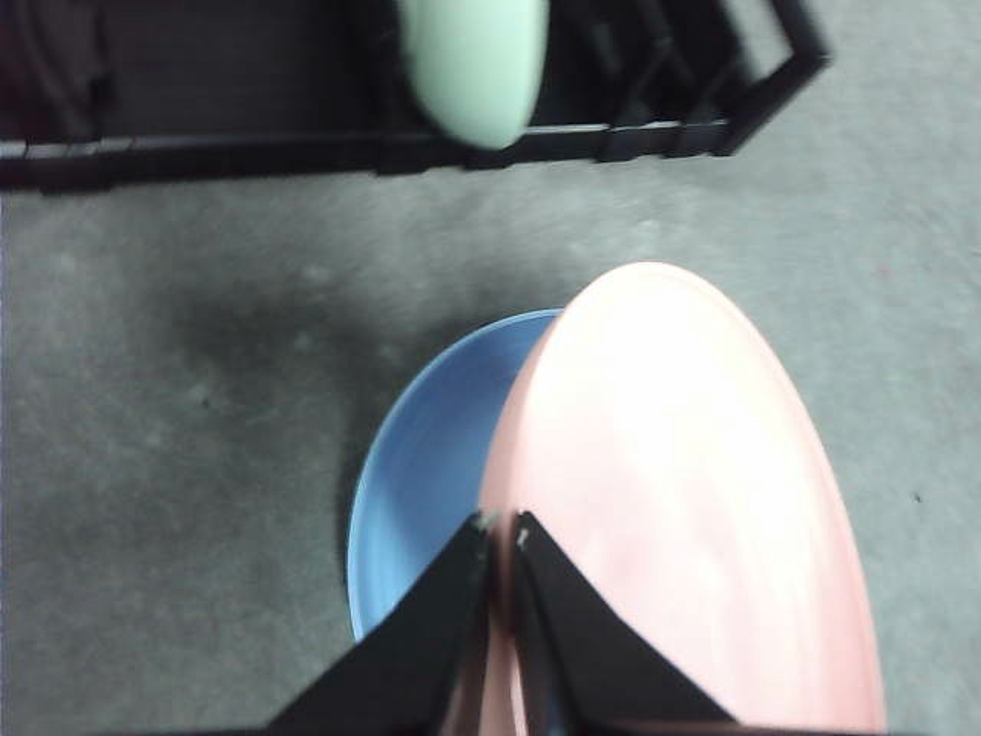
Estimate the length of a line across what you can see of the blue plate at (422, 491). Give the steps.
True span: about 12.2 cm
Edge pixels: (354, 638), (487, 325)
Span in the image = sqrt((487 - 354)^2 + (638 - 325)^2) = 340 px
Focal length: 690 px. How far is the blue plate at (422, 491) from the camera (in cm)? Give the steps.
Depth = focal length * true span / span in the image = 690 * 12.2 / 340 = 24.8 cm
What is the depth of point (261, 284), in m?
0.281
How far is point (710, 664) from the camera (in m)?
0.178
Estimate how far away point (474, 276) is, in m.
0.317
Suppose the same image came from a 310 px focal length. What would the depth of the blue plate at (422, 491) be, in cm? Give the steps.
Depth = focal length * true span / span in the image = 310 * 12.2 / 340 = 11.1 cm
